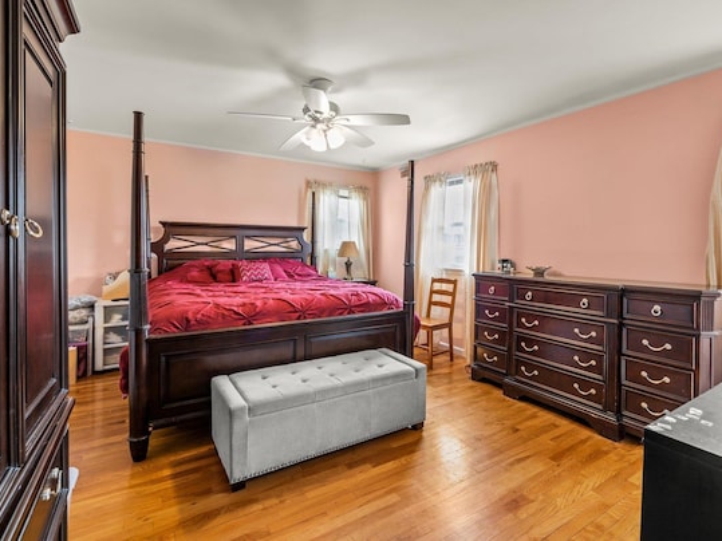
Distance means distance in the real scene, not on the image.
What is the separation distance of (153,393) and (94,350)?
203 cm

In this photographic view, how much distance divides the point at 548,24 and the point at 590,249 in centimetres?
192

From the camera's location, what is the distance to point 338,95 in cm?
315

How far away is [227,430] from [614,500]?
6.83 ft

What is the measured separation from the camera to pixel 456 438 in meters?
2.64

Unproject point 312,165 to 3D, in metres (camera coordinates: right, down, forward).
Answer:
(-0.68, -1.50, 5.48)

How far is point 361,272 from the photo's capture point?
5939mm

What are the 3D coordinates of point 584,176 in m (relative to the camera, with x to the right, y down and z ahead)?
(1.96, -0.83, 3.30)

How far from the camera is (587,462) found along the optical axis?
7.67 ft

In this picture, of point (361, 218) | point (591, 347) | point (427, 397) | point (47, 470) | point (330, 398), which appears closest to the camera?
point (47, 470)

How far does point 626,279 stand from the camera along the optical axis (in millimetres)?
3026

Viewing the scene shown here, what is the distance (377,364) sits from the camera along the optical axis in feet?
8.84

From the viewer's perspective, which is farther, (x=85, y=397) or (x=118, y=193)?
(x=118, y=193)

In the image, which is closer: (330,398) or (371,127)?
(330,398)

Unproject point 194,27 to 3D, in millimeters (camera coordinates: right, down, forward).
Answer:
(-951, -1395, 2211)

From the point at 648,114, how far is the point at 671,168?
1.51ft

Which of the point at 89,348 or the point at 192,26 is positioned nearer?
the point at 192,26

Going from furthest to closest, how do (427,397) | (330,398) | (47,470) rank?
(427,397) > (330,398) > (47,470)

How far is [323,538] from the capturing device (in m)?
1.73

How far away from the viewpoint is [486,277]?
11.9 ft

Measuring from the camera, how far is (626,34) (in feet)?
7.20

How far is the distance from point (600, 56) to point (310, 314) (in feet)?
8.68

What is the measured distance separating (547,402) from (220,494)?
249 centimetres
